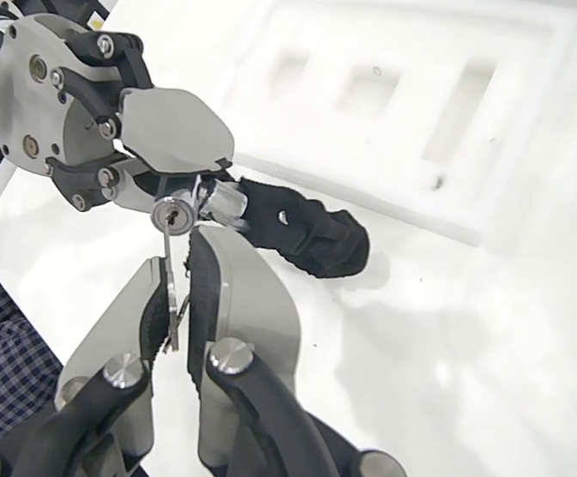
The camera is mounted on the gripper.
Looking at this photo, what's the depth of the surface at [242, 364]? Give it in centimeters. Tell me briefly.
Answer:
The surface at [242, 364] is at a depth of 8.5 cm.
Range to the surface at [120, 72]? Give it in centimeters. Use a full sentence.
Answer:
The camera is separated from the surface at [120, 72] by 17.1 cm.
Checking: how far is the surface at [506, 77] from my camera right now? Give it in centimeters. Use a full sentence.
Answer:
The z-distance from the camera to the surface at [506, 77] is 38.9 cm.
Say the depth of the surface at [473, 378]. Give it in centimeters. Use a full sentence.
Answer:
The picture puts the surface at [473, 378] at a depth of 36.8 cm.
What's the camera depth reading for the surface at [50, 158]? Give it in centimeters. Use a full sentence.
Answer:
Looking through the camera, the surface at [50, 158] is about 18.0 cm away.
